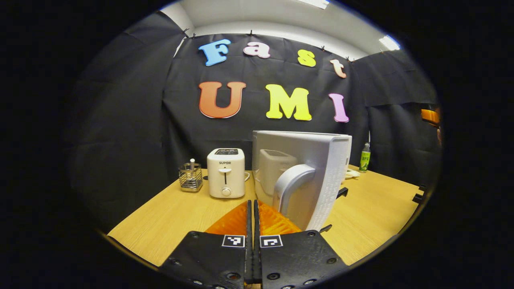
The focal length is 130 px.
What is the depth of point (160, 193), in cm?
32.1
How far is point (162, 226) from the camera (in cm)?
17.6
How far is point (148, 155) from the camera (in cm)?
54.5
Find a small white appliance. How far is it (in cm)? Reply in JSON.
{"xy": [225, 159], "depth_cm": 36.0}
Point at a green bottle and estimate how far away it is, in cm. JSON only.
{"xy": [364, 161], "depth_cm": 55.1}
